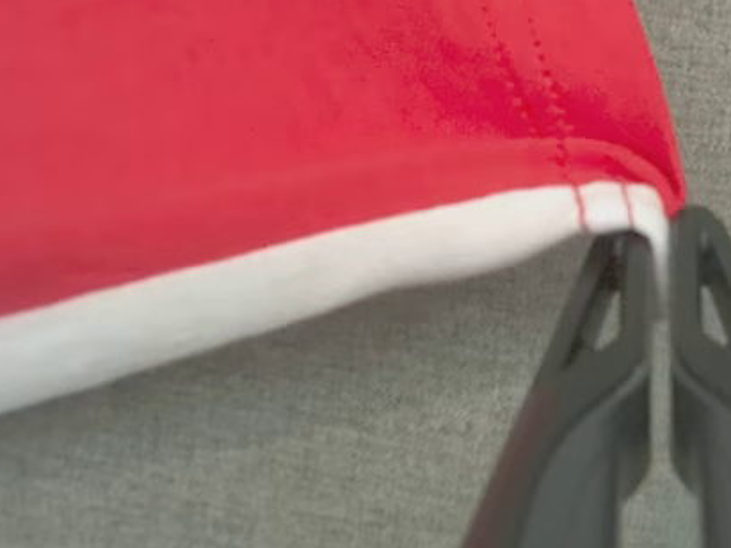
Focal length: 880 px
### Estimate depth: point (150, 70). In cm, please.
16.7 cm

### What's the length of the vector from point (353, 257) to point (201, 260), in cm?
2.6 cm

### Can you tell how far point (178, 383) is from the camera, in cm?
16.3 cm

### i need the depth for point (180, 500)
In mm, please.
162 mm

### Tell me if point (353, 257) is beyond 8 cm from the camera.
Yes

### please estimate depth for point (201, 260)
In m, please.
0.157 m

